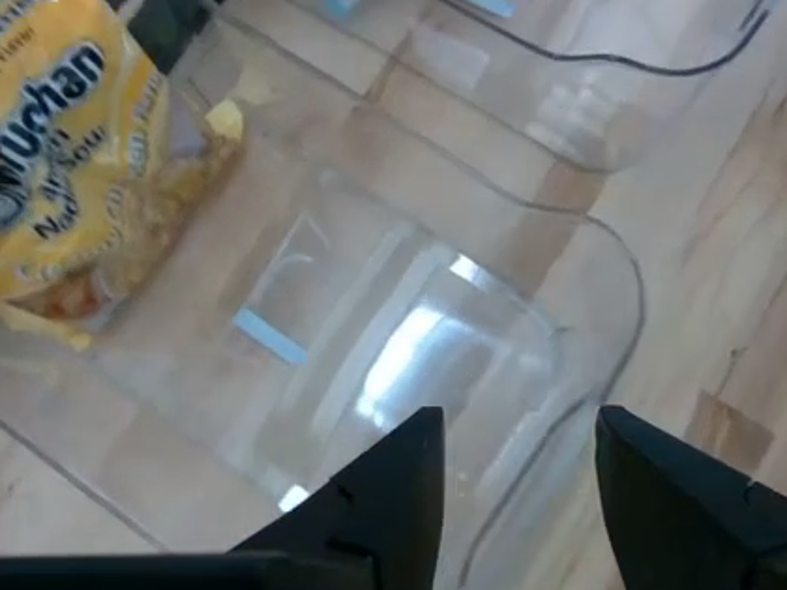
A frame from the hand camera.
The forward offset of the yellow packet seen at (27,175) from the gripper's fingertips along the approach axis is 5.0 in.
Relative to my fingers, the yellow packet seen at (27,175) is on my left.
